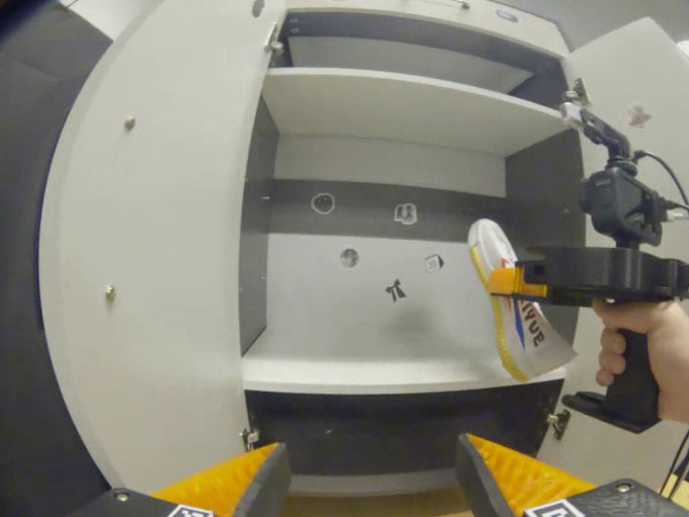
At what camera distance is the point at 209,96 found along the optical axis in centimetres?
23.0

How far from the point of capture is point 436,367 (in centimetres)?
40.8

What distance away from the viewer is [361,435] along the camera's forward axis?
49.9cm

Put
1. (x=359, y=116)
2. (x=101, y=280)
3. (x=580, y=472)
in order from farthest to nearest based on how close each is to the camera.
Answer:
(x=359, y=116) > (x=580, y=472) > (x=101, y=280)

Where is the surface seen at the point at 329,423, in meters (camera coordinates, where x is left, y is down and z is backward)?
(0.034, 0.353, -0.540)

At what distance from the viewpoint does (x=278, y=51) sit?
36.6 centimetres

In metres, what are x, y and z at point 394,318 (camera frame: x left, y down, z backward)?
(-0.097, 0.133, -0.621)

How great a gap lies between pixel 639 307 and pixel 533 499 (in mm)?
155

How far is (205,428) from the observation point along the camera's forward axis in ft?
0.782

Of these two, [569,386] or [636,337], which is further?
[569,386]

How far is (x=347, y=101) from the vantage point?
0.448m

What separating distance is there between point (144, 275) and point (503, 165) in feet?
2.289

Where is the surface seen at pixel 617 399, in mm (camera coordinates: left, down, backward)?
(-187, 105, -142)

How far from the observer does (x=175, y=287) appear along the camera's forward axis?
216 millimetres

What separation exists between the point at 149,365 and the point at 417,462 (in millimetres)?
448

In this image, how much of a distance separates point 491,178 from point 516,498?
0.683 metres

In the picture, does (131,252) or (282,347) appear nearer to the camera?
(131,252)

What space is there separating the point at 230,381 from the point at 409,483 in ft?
1.023

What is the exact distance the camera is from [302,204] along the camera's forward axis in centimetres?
59.9

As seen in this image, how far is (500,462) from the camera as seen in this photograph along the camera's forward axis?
0.302ft

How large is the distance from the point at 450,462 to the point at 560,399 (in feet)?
0.694

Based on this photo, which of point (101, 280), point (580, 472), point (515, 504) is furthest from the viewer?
point (580, 472)

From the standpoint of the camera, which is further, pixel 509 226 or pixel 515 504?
pixel 509 226
